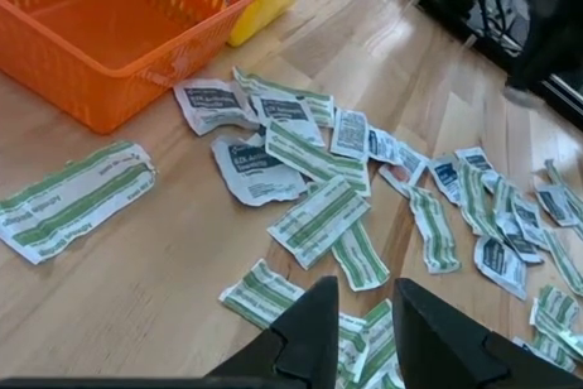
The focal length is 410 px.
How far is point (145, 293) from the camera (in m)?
0.197
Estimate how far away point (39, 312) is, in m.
0.172
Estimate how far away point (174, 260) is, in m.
0.214
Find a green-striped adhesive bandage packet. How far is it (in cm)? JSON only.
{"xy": [38, 220], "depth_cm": 19.2}
